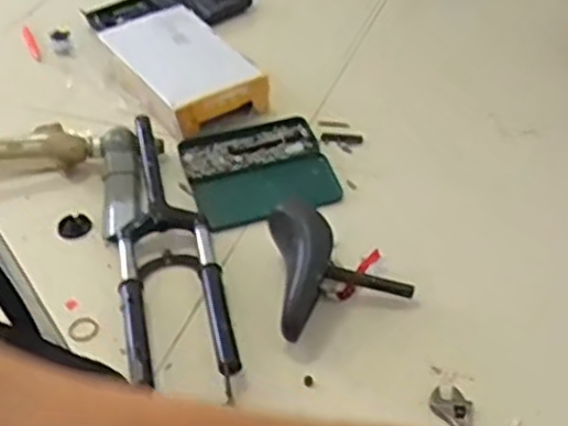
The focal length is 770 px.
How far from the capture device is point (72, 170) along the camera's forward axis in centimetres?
140.6

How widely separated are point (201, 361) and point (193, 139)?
0.513m

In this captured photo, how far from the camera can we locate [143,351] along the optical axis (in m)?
1.036

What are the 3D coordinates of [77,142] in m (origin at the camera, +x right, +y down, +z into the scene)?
(-0.364, -0.123, 1.395)

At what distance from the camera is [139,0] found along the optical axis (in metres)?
1.866

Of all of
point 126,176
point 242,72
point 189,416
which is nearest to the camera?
point 189,416

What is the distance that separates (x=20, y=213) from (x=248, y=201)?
0.408 meters

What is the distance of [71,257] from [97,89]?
1.603ft

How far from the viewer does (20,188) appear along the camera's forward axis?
1.392 m

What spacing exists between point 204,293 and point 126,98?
1.924 ft

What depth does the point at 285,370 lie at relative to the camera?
104.9cm

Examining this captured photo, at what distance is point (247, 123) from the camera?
1.484 metres

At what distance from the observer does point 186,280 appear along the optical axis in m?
1.182

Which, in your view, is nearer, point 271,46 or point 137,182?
point 137,182

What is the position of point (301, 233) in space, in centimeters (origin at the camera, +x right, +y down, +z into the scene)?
(2.5, 3.1, 111.8)

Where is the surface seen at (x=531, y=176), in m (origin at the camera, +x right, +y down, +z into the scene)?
(0.442, -0.065, 1.363)

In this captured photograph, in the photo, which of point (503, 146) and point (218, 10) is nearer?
point (503, 146)

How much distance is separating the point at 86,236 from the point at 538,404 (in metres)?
0.771

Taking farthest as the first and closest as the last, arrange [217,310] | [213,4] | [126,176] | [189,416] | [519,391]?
1. [213,4]
2. [126,176]
3. [217,310]
4. [519,391]
5. [189,416]

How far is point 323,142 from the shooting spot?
1.456 metres

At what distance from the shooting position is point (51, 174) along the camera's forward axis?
4.590 ft

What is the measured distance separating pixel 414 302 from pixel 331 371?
169 mm

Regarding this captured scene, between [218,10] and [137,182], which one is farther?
[218,10]
